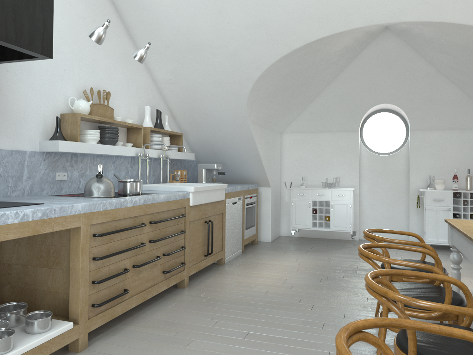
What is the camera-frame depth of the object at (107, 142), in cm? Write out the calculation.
Opposite edges: (99, 140), (117, 142)
Physical span across the view ≈ 19.0 cm
Apparent span = √((117 - 99)² + (142 - 140)²) = 18 px
Focal length ≈ 410 px
Depth = focal length · physical span / apparent span = 410 · 19.0 / 18 = 432.8 cm
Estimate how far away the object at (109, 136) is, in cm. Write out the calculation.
Opposite edges: (100, 135), (119, 136)
Physical span across the view ≈ 19.6 cm
Apparent span = √((119 - 100)² + (136 - 135)²) = 19 px
Depth = focal length · physical span / apparent span = 410 · 19.6 / 19 = 422.9 cm
